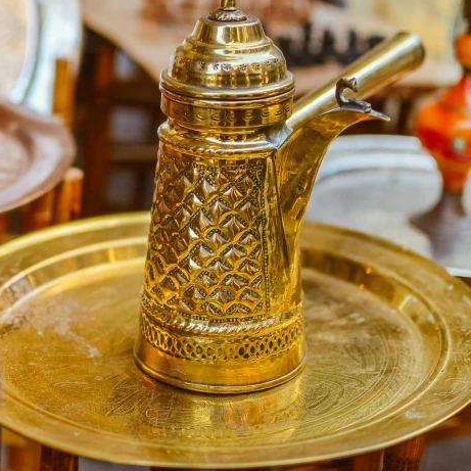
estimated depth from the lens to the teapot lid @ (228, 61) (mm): 807
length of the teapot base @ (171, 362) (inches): 3.5
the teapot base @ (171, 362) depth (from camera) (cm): 85.5
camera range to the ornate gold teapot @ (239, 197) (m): 0.831
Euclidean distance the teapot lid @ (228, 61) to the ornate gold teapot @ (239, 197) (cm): 7.6
